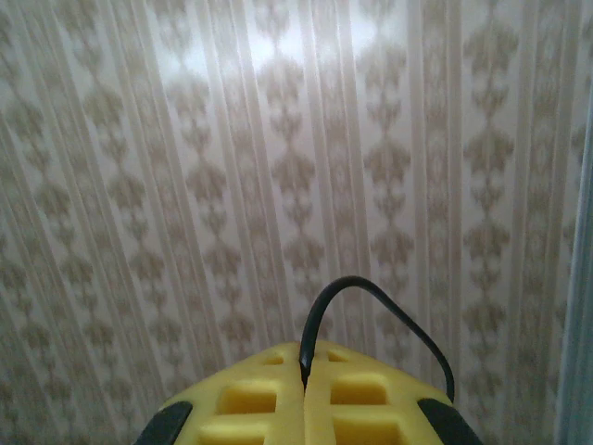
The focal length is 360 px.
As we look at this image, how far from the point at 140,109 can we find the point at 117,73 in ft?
0.197

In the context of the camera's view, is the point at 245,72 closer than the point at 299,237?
Yes

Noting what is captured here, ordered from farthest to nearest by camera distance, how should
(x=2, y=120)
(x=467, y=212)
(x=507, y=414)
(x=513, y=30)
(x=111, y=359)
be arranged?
1. (x=111, y=359)
2. (x=507, y=414)
3. (x=2, y=120)
4. (x=467, y=212)
5. (x=513, y=30)

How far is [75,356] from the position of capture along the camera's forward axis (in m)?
0.723

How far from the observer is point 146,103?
0.547 metres

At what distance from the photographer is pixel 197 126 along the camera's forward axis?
0.549 metres

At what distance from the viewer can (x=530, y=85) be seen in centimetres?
47.5

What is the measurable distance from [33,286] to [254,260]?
0.440 meters

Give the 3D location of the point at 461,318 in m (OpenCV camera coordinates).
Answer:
(0.269, 0.159, 0.594)

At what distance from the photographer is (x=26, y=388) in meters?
0.767

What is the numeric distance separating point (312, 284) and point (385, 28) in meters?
0.396

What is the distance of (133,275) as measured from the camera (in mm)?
647

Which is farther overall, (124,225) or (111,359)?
(111,359)

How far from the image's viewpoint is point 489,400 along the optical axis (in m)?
0.637

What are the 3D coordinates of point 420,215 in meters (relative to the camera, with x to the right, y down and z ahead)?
(0.184, -0.010, 0.549)

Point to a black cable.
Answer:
(400,314)

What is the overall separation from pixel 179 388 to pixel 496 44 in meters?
0.790

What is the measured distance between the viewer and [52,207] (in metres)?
0.623
